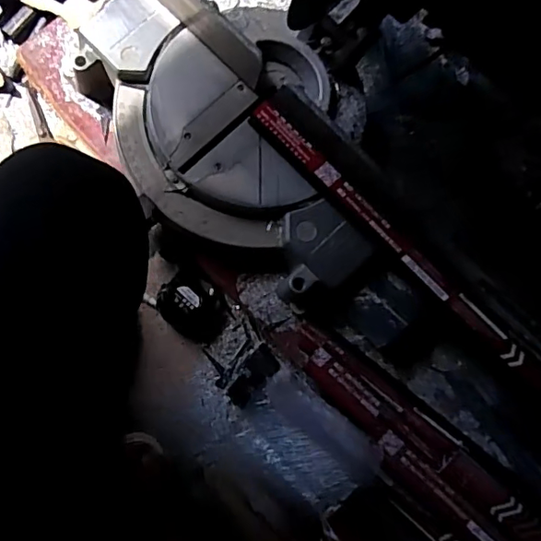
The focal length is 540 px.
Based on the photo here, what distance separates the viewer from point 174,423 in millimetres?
746

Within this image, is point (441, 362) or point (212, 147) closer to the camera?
point (212, 147)

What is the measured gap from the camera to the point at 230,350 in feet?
2.53

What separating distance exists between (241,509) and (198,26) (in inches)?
23.69

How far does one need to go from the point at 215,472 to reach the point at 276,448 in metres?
0.08

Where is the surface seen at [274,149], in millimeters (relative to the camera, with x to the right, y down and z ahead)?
(-1, -154, 715)

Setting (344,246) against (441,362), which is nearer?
(344,246)

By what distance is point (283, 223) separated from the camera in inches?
27.94

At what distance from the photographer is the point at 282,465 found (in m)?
0.64

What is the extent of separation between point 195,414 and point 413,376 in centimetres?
29.8

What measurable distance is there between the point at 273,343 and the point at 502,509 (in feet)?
1.09

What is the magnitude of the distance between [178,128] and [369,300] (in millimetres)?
329

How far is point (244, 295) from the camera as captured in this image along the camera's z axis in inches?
29.51

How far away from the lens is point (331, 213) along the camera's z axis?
712 mm

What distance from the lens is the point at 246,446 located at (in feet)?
2.15

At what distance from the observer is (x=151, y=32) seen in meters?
0.71

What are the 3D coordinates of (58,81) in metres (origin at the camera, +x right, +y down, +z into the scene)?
(-0.312, -0.281, 0.755)

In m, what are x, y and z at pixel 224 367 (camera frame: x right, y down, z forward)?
(-0.068, 0.135, 0.760)

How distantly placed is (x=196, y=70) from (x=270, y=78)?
0.10 metres

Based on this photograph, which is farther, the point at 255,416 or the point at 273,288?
the point at 273,288

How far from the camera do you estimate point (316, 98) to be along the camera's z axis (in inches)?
28.17
